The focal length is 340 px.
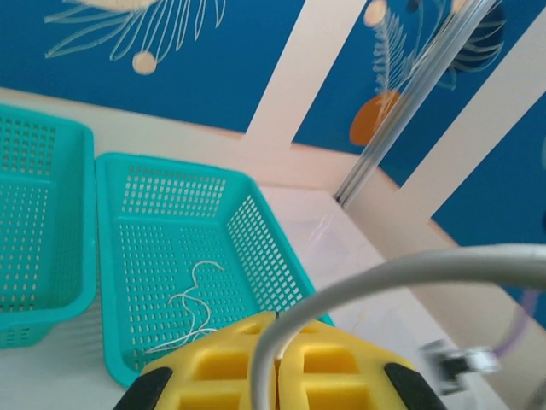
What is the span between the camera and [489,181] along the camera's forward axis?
0.703 metres

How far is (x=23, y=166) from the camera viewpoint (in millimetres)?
504

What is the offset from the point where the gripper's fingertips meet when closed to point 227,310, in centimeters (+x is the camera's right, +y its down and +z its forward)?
(-6.9, 12.1, 39.8)

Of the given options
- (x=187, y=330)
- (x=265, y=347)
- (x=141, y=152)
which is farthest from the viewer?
(x=141, y=152)

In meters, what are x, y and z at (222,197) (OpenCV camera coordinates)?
(-0.094, -0.012, 0.614)

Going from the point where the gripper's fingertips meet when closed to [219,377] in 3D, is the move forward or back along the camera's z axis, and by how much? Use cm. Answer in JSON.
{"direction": "back", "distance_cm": 2.3}

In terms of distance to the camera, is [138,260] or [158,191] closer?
[138,260]

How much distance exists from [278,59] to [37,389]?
1.934ft

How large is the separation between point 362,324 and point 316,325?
57.5 centimetres

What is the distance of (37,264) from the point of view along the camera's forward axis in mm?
418

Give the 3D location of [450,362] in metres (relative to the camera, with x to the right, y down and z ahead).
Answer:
(0.153, 0.137, 0.287)

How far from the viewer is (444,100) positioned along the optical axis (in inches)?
30.94

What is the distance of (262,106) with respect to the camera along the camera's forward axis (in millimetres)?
674

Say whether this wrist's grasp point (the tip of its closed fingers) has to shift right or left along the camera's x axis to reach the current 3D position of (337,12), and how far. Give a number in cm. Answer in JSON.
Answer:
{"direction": "right", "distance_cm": 11.5}

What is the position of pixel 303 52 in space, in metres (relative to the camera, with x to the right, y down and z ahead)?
(0.056, -0.287, 0.633)

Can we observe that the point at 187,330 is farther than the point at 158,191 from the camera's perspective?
No

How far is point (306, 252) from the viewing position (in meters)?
0.695

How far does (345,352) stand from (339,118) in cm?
77.2

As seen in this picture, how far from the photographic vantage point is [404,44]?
73.0cm

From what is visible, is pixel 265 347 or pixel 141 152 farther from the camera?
pixel 141 152

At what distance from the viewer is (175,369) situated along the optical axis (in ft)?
0.207

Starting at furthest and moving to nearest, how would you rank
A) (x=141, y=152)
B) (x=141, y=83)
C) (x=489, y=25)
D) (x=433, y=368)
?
(x=489, y=25), (x=141, y=152), (x=141, y=83), (x=433, y=368)

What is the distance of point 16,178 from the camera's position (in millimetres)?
502

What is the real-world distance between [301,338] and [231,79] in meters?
0.595

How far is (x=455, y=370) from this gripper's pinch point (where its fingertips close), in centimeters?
26.7

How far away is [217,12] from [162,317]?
0.457 meters

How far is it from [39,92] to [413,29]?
0.713 metres
